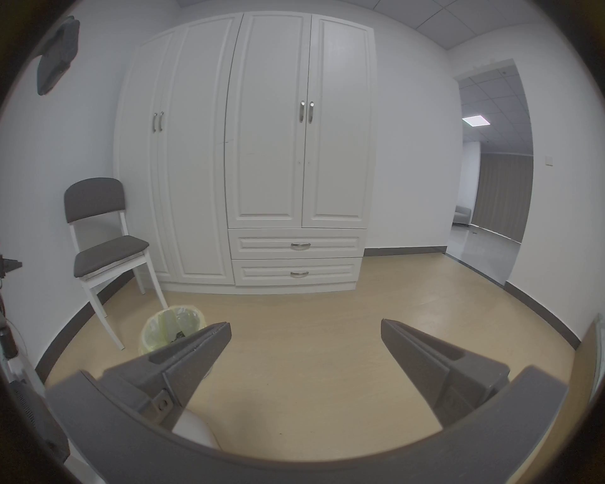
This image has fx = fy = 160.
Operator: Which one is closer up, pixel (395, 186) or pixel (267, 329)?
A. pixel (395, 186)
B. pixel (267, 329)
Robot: B.
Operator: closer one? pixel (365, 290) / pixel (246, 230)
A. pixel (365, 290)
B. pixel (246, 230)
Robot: B.
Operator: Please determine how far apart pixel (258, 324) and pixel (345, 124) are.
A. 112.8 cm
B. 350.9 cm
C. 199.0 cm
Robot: A.
